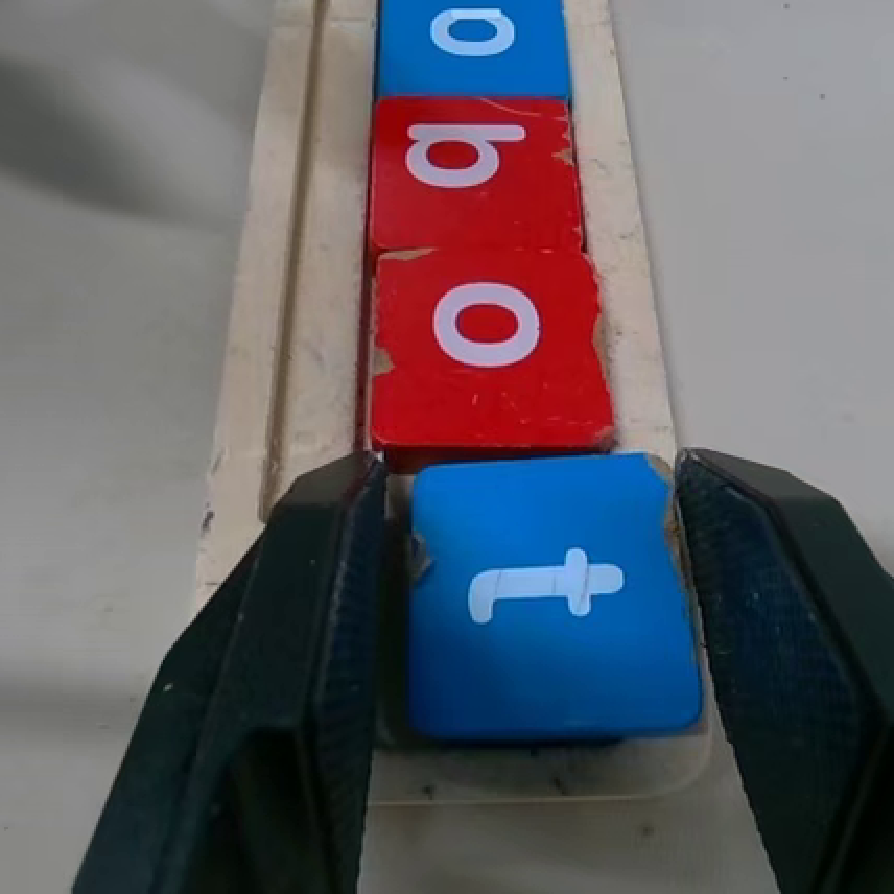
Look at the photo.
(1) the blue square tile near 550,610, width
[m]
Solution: Roughly 0.030 meters.
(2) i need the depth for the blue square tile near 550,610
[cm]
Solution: Around 8.8 centimeters.
